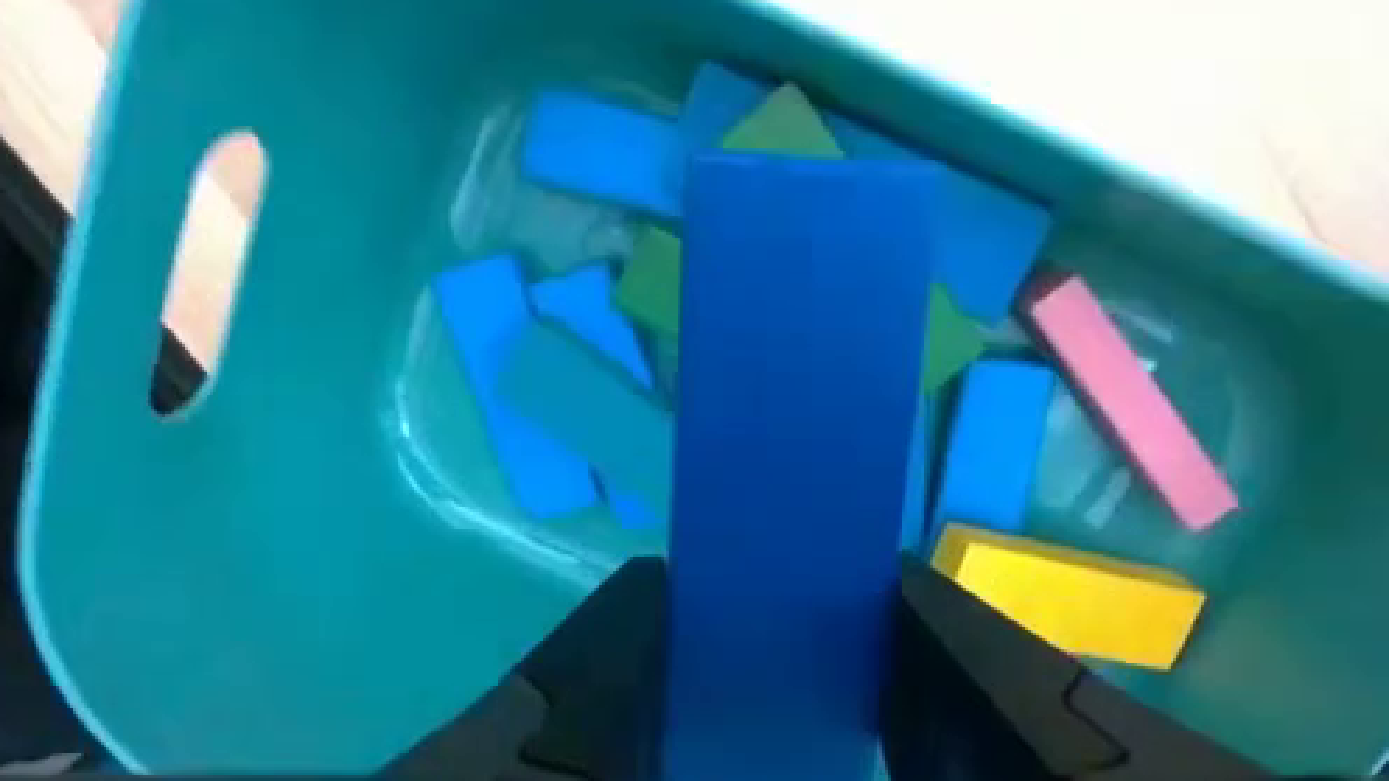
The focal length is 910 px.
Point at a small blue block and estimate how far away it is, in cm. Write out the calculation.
Location: (600, 149)
Opposite edges: (593, 196), (618, 104)
Size in pixels = √((618 − 593)² + (196 − 104)²) = 95 px
Actual size ≈ 2.5 cm
Depth = focal length × actual size ÷ size in pixels = 910 × 2.5 ÷ 95 = 23.9 cm
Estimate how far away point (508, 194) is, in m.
0.26
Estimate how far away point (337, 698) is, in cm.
22.1
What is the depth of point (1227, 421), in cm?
25.1
